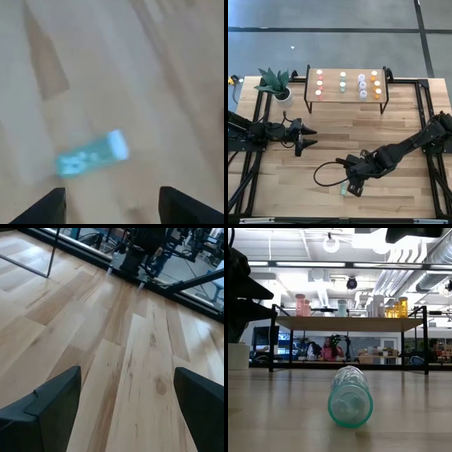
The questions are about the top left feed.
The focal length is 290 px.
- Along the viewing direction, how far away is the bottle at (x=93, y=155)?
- 25.1 centimetres.
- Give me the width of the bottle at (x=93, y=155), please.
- 2.4 centimetres.
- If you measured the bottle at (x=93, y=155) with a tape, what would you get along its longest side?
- 6.8 centimetres.
